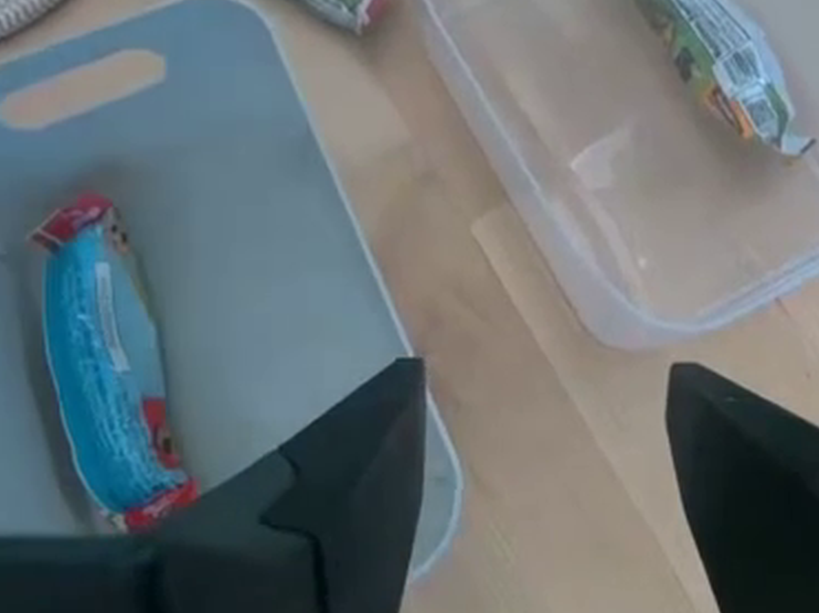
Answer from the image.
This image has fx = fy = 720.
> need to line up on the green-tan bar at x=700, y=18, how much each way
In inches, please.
3.1 to the right, then 2.2 up
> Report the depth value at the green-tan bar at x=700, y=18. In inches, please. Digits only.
11.5
